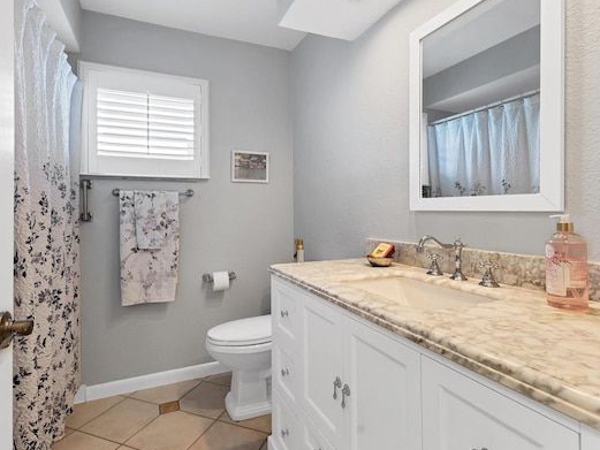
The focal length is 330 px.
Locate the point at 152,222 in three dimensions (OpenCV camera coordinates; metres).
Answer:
(-0.96, -0.02, 2.12)

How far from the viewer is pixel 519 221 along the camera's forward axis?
1.12m

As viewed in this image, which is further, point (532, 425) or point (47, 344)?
point (47, 344)

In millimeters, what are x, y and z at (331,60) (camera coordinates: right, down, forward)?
(194, -1049, 2117)

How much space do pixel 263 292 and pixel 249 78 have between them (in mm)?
1644

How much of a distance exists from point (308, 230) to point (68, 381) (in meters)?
1.68

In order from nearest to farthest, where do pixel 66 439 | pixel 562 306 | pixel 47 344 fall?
pixel 562 306 < pixel 47 344 < pixel 66 439

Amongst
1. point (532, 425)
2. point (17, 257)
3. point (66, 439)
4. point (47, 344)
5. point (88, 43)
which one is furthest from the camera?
point (88, 43)

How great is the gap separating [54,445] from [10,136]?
175 cm

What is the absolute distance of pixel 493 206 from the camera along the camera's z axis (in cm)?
119

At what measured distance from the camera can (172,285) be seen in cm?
220

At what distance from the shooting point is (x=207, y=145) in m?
2.34

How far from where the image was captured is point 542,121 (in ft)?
3.39

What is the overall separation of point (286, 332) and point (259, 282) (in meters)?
1.19

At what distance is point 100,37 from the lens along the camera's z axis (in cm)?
207

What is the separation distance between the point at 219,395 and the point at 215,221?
3.82 ft

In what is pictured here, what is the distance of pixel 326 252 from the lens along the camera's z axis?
2223mm

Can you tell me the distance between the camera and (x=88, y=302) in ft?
6.80

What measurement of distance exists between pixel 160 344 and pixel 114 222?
89 centimetres

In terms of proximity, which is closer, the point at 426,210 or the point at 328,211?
the point at 426,210

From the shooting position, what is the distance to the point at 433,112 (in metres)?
1.42

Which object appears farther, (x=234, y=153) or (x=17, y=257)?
(x=234, y=153)

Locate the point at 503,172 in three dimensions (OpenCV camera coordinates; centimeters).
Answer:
(70, -18, 117)
